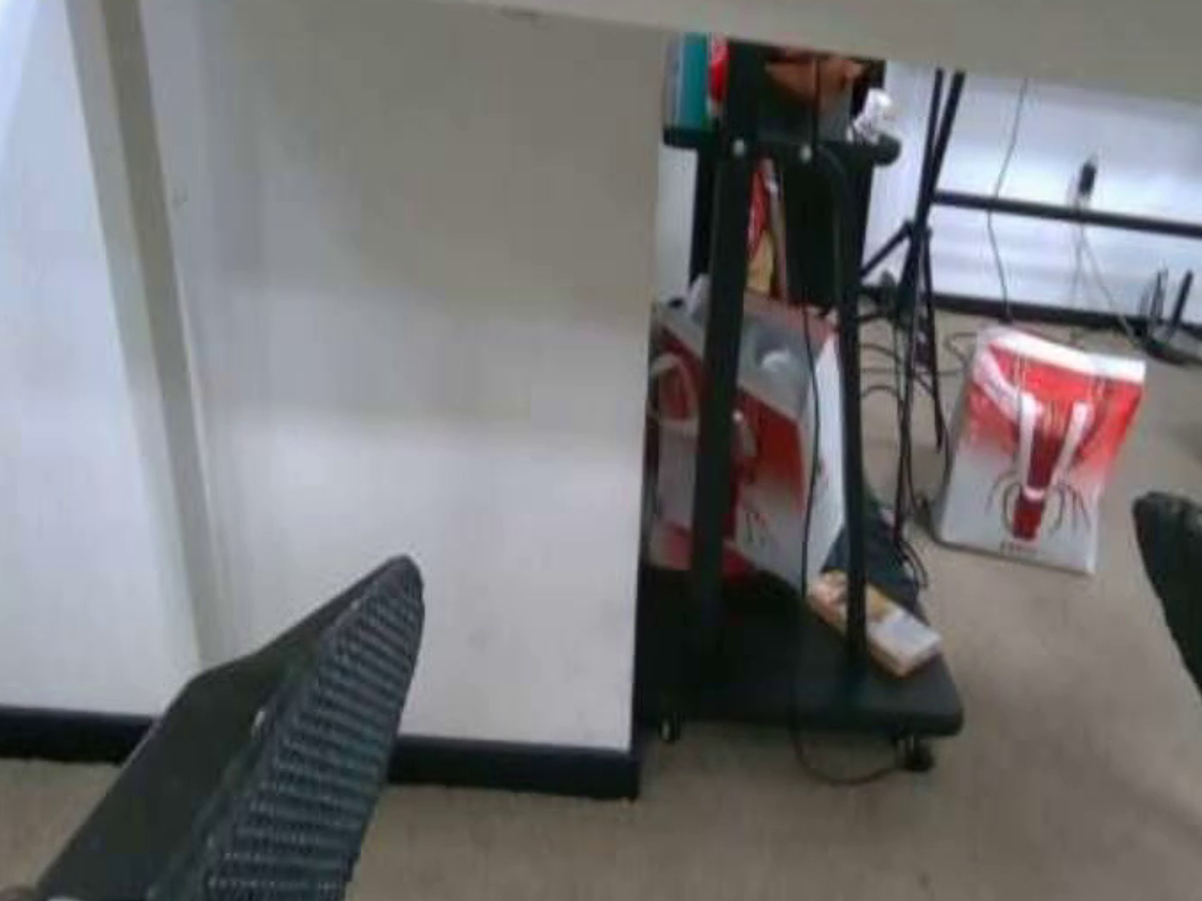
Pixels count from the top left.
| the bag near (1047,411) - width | 0.9 feet |
